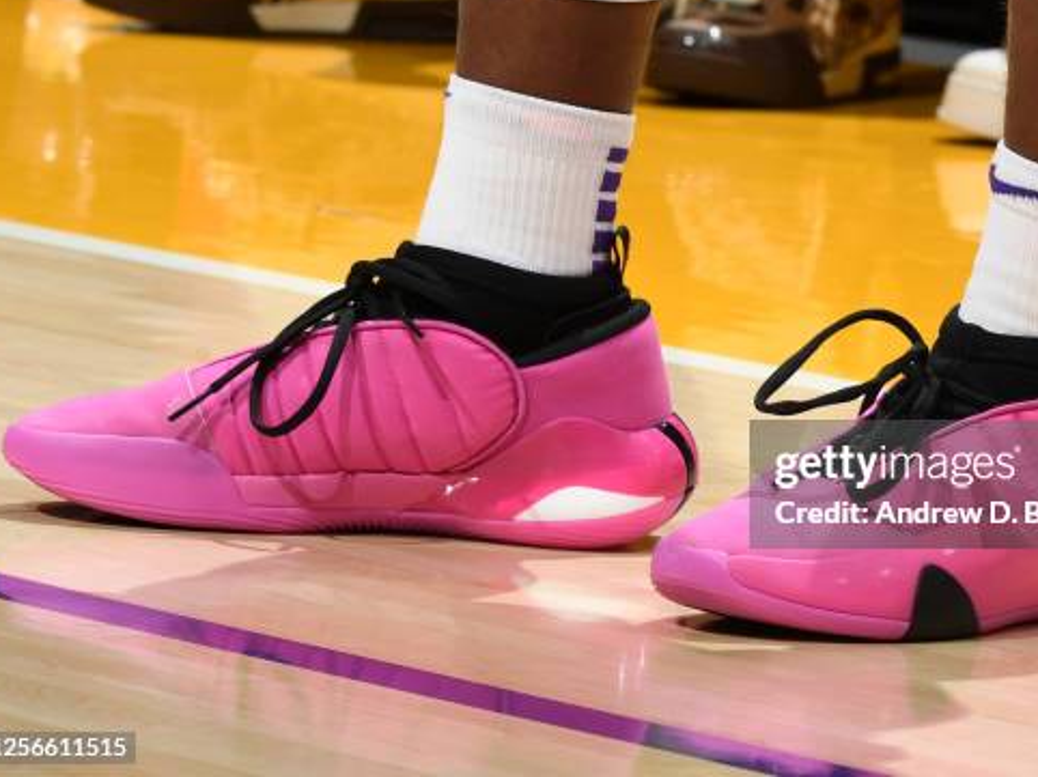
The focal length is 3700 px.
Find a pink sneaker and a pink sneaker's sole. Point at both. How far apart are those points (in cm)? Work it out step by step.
Pink sneaker: pixel (393, 420), depth: about 171.9 cm
Pink sneaker's sole: pixel (386, 493), depth: about 172.9 cm
Gap across the image: about 3.5 cm
Depth gap = 172.9 - 171.9 = 1.0 cm
Distance = sqrt(gap across the image^2 + depth gap^2) = sqrt(3.5^2 + 1.0^2) = 3.6 cm
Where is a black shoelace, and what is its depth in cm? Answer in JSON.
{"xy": [343, 317], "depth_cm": 171.5}
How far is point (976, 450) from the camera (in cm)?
162.5
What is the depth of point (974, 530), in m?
1.625
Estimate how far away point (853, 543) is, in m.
1.617
